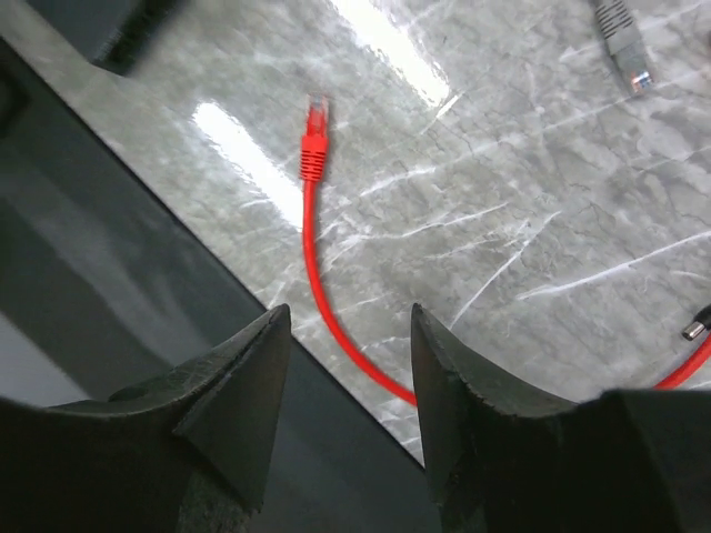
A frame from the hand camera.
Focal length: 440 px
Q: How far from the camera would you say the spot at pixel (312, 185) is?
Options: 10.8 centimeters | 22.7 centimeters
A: 22.7 centimeters
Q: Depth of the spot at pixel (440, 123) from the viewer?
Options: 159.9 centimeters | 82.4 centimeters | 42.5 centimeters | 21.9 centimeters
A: 21.9 centimeters
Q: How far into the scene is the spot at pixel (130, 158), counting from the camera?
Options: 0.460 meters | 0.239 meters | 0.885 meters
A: 0.239 meters
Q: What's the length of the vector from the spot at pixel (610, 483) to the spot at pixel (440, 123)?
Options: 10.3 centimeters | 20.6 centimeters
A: 20.6 centimeters
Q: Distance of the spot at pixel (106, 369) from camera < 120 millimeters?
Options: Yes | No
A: No
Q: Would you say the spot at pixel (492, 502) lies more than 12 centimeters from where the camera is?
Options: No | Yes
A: No
